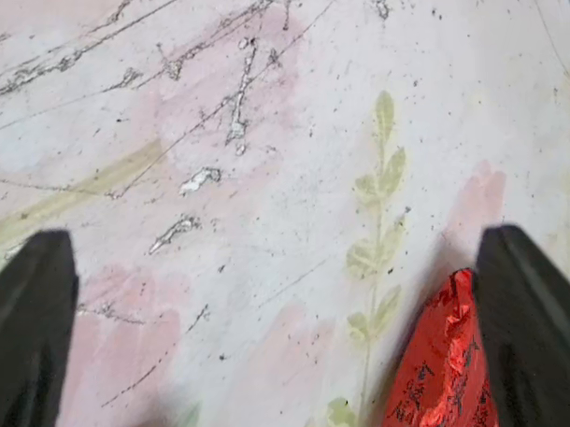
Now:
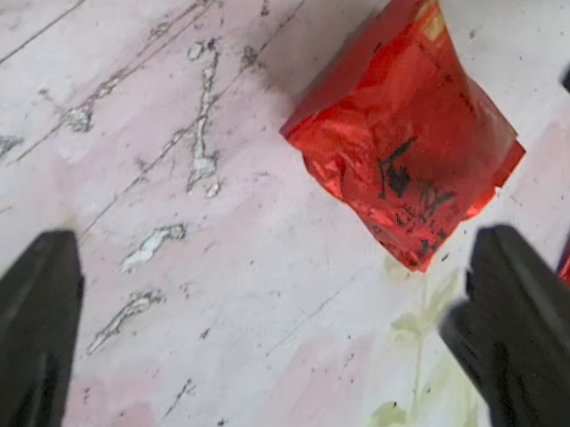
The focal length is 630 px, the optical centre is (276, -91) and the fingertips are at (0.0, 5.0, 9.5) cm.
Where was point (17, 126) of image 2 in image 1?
[141, 64]
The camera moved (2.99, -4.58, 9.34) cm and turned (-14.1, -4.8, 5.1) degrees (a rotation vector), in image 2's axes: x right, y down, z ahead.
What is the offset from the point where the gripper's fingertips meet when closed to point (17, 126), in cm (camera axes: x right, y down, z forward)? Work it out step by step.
Same point in image 1: (141, 64)
Lens distortion: small
With the camera's turn undone = (141, 64) rotated by (14.1, 4.8, -5.1) degrees = (206, -86)
Disparity in y = -86 − 126 = -212 px
Pixels from centre = -86 − (-91) = 5 px
Depth = (focal length × move down − pixels from centre × move ahead) ÷ disparity = (630 × (-4.58) − 5 × 9.34) ÷ (-212) = (-2885.4 − 46.7) ÷ (-212) = -2932.1 ÷ (-212) = 13.8 cm
Right of the camera ≈ -5.7 cm
Down from the camera ≈ 4.5 cm
From the fingertips = (right, down, depth) − fingertips = (-5.7, 4.5, 13.8) − (0.0, 5.0, 9.5) = (-5.7, -0.5, 4.3) cm
Between the fingers? no
